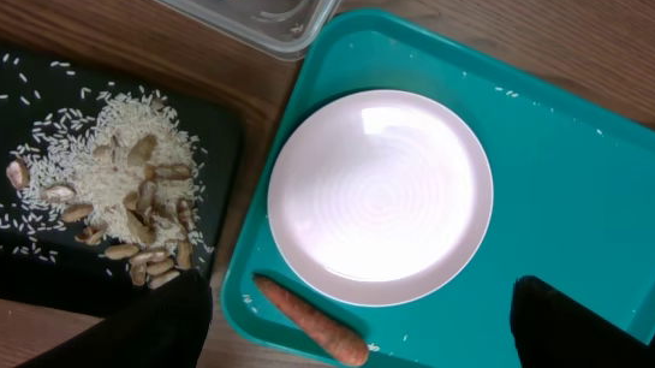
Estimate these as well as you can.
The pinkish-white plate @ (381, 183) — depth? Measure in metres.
Close to 0.335 m.

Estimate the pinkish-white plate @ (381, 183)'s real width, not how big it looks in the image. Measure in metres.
0.187 m

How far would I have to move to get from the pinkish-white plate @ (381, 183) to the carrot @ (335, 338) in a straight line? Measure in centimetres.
Best guess: 14.3 cm.

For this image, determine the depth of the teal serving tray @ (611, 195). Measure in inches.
Roughly 14.3 in from the viewpoint.

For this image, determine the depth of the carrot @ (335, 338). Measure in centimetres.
The camera is 34.1 cm from the carrot @ (335, 338).

